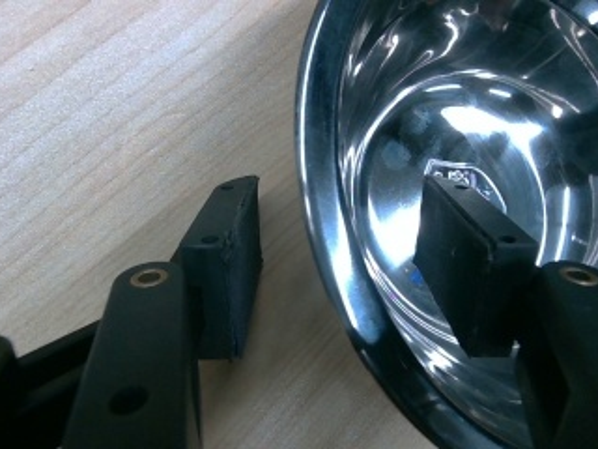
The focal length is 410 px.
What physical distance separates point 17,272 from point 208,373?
0.163 feet

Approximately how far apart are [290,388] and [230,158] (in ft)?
0.209

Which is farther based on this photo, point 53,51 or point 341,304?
point 53,51

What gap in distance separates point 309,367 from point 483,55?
101mm

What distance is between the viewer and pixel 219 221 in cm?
7.8

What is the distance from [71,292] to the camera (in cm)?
9.6

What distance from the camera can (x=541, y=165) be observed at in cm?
12.2

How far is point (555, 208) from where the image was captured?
122mm

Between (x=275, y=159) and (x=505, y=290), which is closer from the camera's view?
(x=505, y=290)

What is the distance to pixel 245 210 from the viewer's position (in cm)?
8.6

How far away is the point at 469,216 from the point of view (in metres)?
0.081

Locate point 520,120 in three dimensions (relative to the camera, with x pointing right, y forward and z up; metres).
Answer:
(0.068, 0.120, 0.032)

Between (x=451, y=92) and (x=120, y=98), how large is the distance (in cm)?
9.1

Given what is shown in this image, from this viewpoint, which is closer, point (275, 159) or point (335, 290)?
point (335, 290)

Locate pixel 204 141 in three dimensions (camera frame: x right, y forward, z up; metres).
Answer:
(-0.025, 0.110, 0.022)

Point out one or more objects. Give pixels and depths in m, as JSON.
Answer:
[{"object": "steel bowl", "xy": [520, 141], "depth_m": 0.121}]

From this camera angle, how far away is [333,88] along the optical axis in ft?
0.234

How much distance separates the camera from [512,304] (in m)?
0.074
